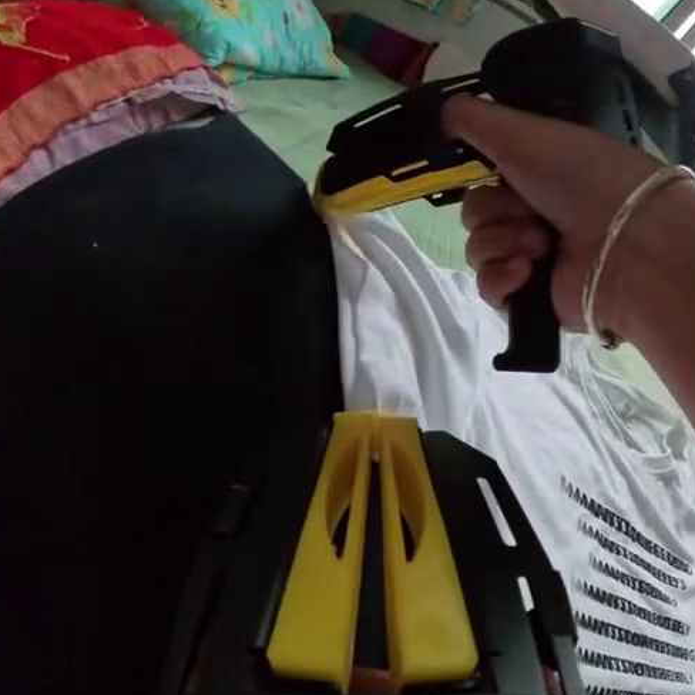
Operator: I need to know: is the point at (288,349) over 38 cm from the camera?
Robot: No.
Operator: Of the two, the point at (433,603) and the point at (154,187), which is closest to the camera?
Robot: point at (433,603)
Operator: Measure how far the point at (581,368) and the point at (136,141) are from each other. (Unit: cm)
Robot: 54.3
Operator: Which has the larger depth value, the point at (136,141) or the point at (581,368)?
Robot: point at (581,368)
Operator: Please tell me the depth of the point at (23,449) as seen from the camera. (Unit: cm)
Robot: 13.0
